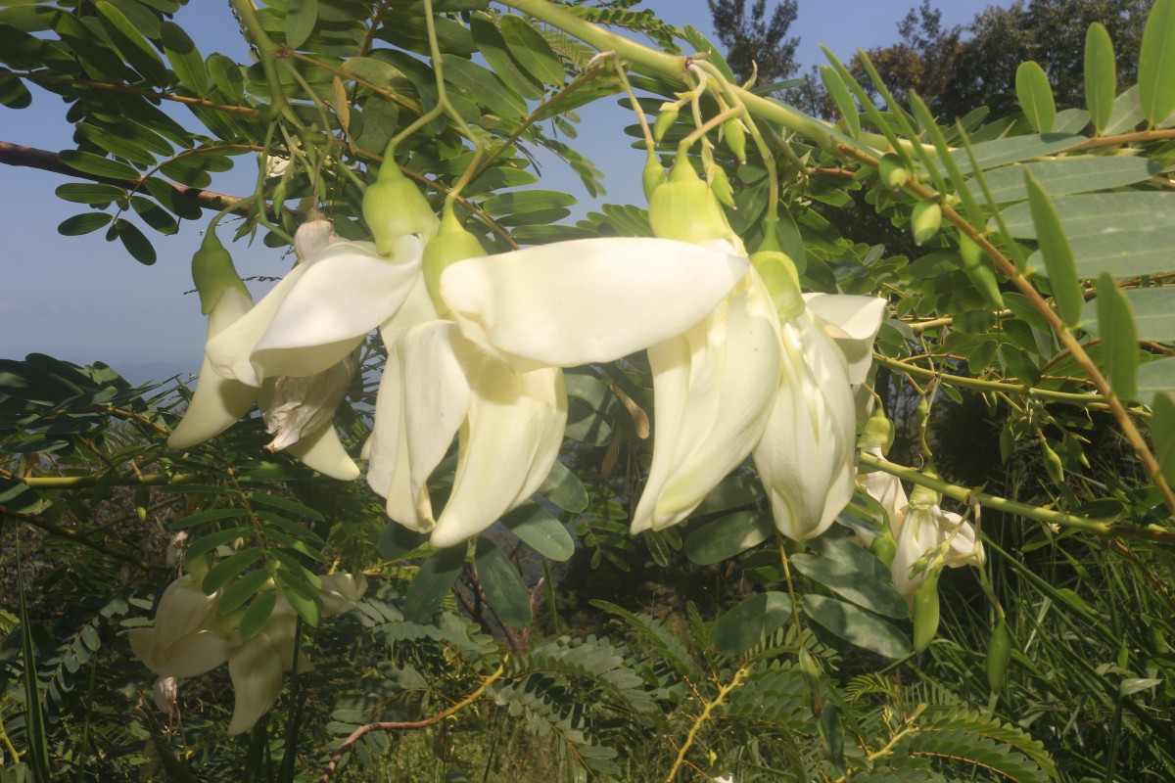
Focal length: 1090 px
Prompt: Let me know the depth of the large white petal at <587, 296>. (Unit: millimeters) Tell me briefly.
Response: The depth is 247 mm.

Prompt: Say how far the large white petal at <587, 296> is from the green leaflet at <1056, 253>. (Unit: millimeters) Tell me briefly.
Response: The distance is about 111 mm.

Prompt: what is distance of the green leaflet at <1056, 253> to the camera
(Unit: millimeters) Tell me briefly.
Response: It's 257 mm away.

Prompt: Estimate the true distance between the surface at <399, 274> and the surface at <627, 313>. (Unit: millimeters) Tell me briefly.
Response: Looks like 77 mm.

